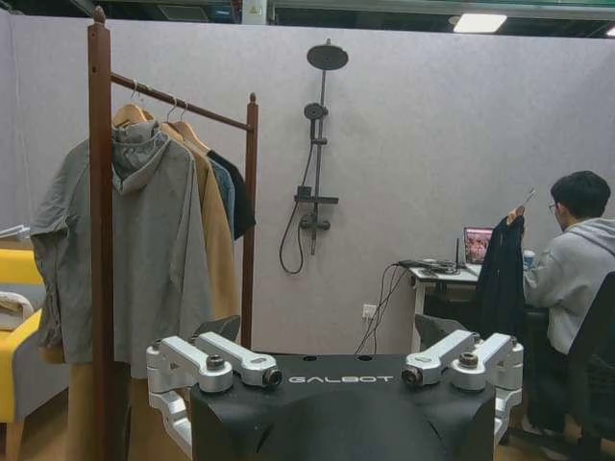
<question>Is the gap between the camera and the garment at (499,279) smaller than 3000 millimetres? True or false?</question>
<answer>true</answer>
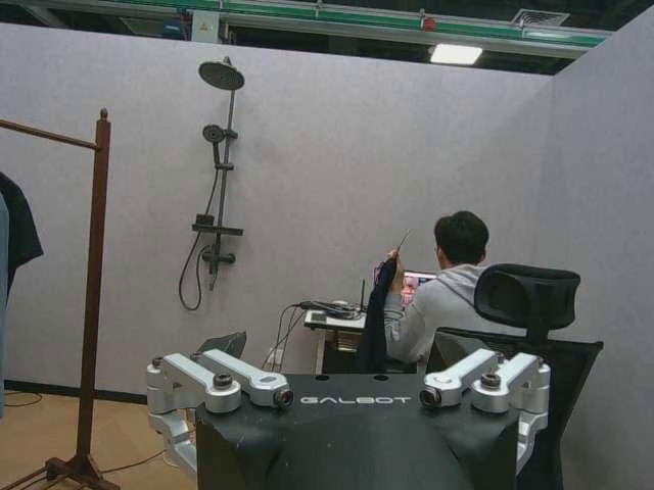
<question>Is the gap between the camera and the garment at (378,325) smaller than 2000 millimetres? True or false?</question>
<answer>true</answer>
